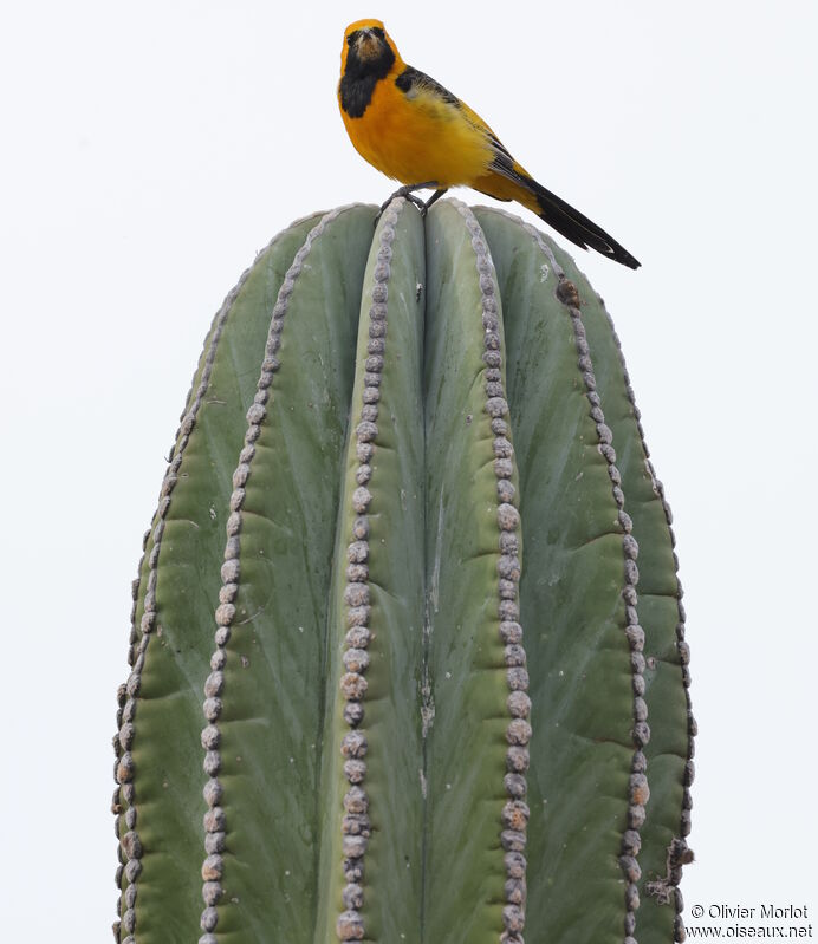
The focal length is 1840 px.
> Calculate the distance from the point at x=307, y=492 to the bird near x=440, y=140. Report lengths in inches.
~8.8 in
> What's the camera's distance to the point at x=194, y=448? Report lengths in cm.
~69.9 cm
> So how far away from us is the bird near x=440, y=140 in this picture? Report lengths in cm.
~81.8 cm
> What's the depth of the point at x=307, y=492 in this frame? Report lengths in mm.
~665 mm
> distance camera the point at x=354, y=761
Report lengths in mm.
~612 mm
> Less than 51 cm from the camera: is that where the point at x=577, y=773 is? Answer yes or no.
no
